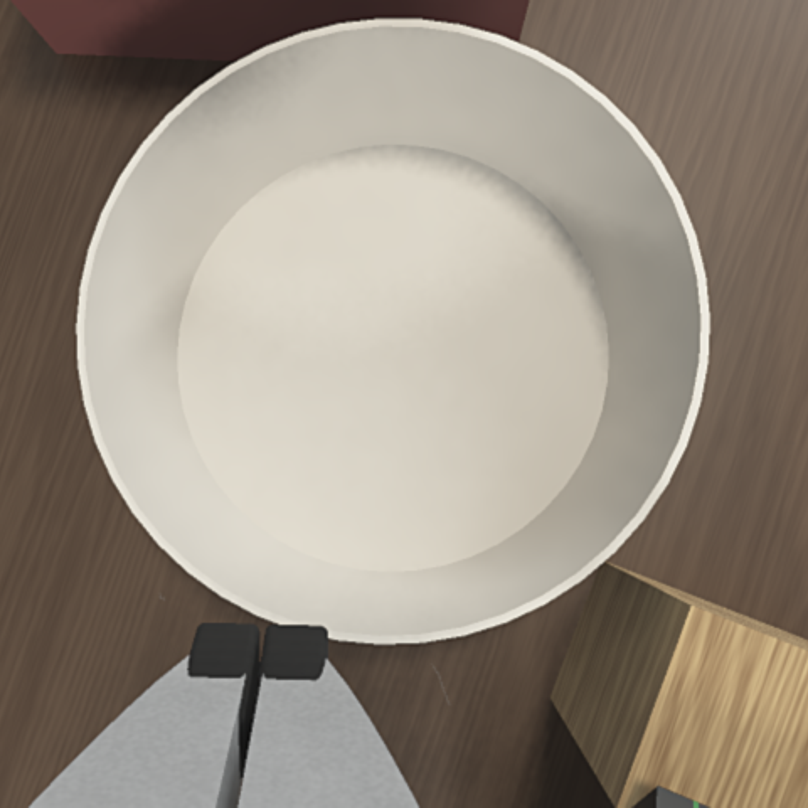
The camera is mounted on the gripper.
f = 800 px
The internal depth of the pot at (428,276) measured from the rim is 5.0 cm.
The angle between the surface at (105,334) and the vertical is 5 deg.
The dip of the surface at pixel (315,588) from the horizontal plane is 82 deg.
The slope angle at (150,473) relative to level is 84 deg.
